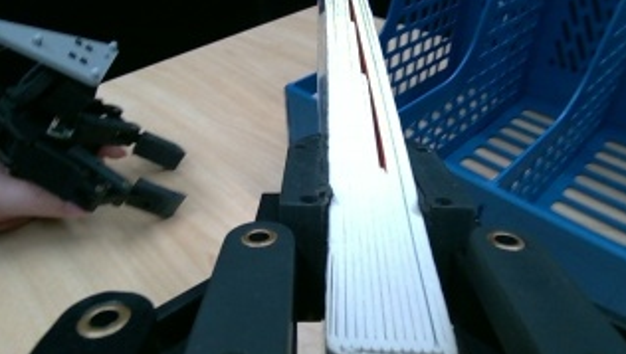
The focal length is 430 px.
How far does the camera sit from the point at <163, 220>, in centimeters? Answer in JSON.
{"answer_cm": 34.5}
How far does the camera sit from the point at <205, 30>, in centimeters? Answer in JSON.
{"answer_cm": 127.4}
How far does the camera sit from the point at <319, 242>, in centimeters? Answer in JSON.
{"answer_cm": 8.0}
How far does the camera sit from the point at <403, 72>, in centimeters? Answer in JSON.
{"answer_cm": 42.4}
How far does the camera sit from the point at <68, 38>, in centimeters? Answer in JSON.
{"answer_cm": 28.4}
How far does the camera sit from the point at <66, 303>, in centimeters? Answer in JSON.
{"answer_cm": 29.0}
